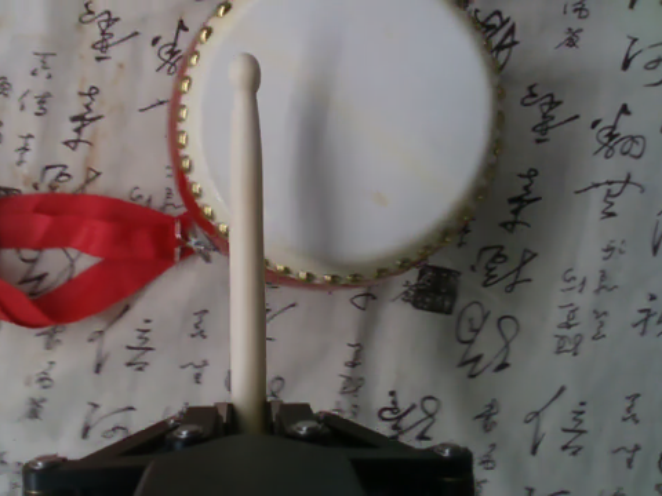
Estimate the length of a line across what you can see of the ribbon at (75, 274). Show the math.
Actual size ≈ 8.2 cm
Edges: (75, 194), (75, 320)
Size in the image = 320 - 194 = 126 px
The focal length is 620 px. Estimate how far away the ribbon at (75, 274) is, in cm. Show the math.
Distance = focal length × actual size / size in the image = 620 × 8.2 / 126 = 40.3 cm
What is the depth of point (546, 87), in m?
0.41
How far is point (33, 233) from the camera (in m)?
0.41
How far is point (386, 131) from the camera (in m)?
0.30
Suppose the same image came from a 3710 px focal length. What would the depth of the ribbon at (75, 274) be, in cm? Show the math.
Distance = focal length × actual size / size in the image = 3710 × 8.2 / 126 = 241.4 cm
